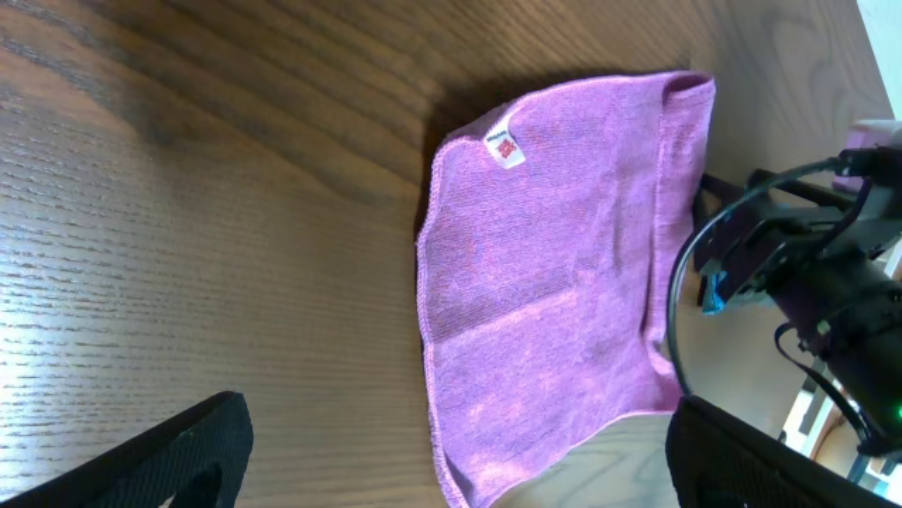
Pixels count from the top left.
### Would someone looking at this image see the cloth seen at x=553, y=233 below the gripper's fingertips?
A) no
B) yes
A) no

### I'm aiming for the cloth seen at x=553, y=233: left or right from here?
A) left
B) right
B) right

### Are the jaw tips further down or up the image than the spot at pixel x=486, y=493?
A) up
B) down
A) up

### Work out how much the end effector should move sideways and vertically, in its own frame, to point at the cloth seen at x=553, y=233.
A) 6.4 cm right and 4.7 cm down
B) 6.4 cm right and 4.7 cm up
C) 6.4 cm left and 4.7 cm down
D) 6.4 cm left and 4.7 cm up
A) 6.4 cm right and 4.7 cm down

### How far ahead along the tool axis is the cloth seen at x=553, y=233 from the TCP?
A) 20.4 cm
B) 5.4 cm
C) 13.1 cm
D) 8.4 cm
A) 20.4 cm

